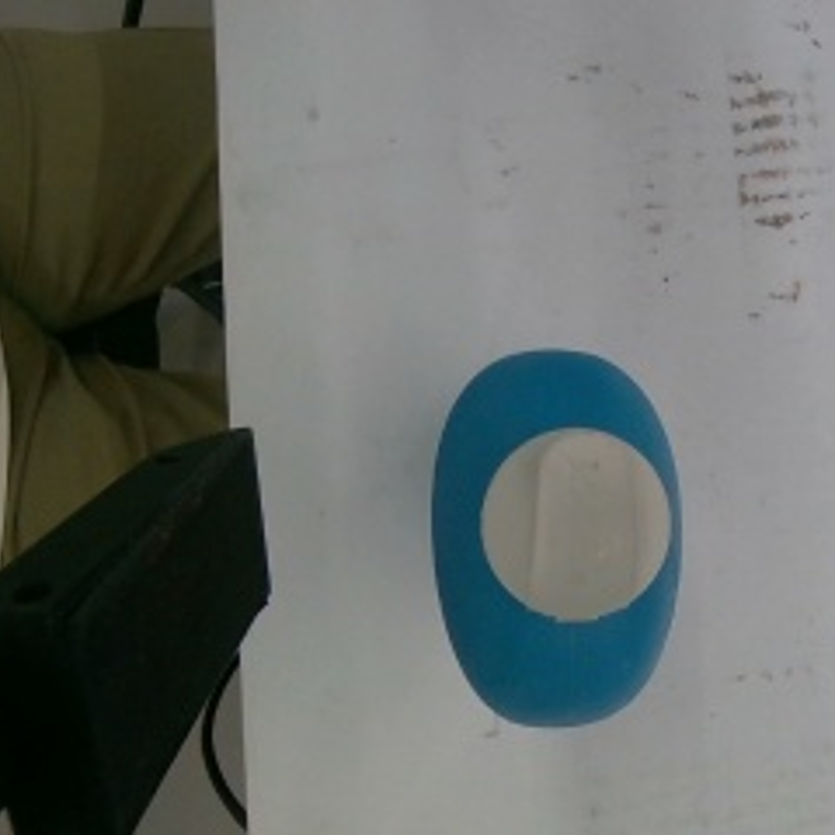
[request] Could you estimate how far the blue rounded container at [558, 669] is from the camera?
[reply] 0.151 m
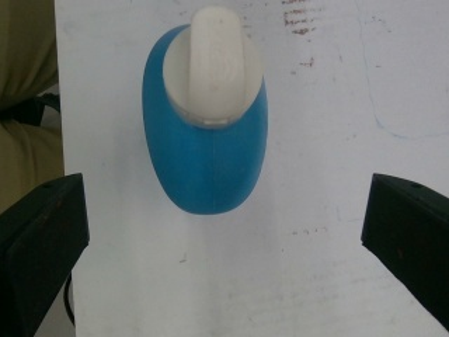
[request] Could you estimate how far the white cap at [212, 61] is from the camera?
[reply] 0.091 m
